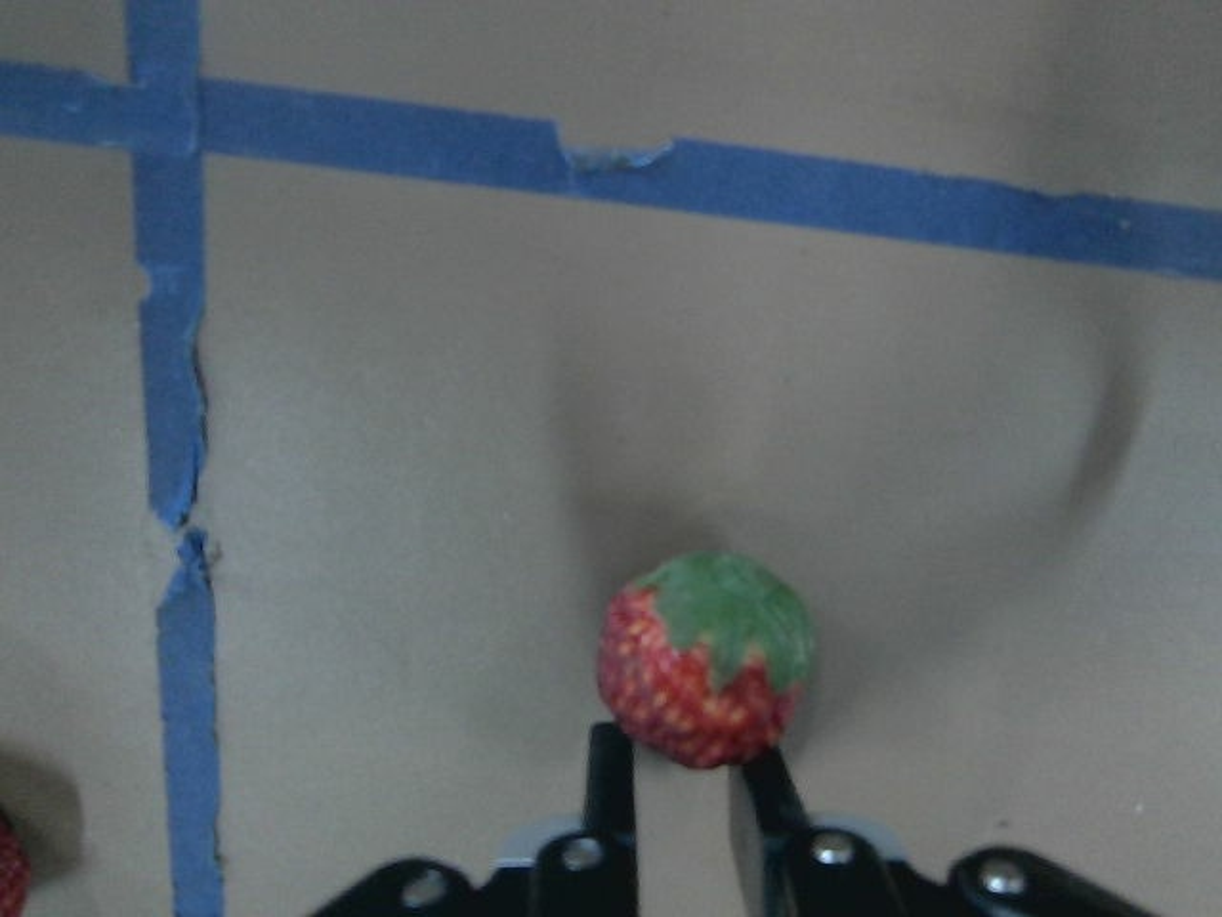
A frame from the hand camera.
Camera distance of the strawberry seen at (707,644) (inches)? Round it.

5 inches.

